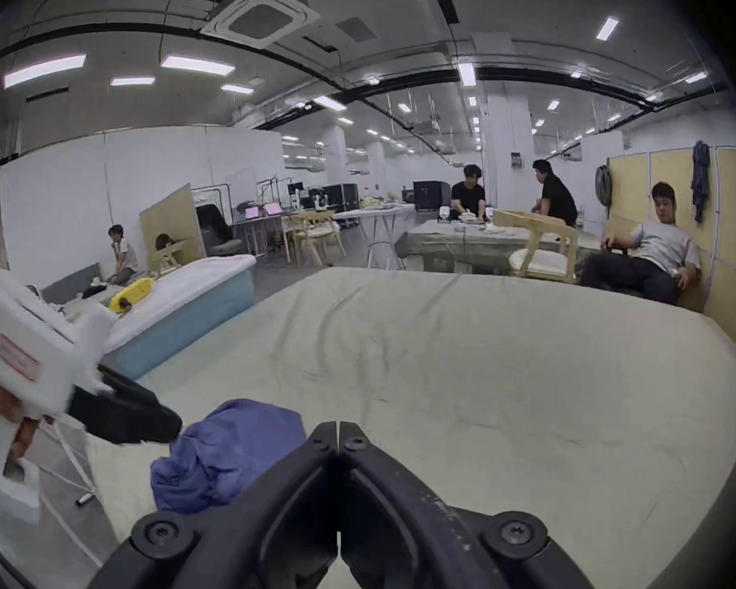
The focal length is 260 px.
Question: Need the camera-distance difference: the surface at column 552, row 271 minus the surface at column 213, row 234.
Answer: Roughly -209cm

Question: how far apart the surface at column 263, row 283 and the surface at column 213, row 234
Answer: Roughly 115cm

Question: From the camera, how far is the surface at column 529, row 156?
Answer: Roughly 471cm

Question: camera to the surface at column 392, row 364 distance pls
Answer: Roughly 49cm

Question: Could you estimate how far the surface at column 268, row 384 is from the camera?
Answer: Roughly 46cm

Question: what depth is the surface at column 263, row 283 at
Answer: Roughly 301cm

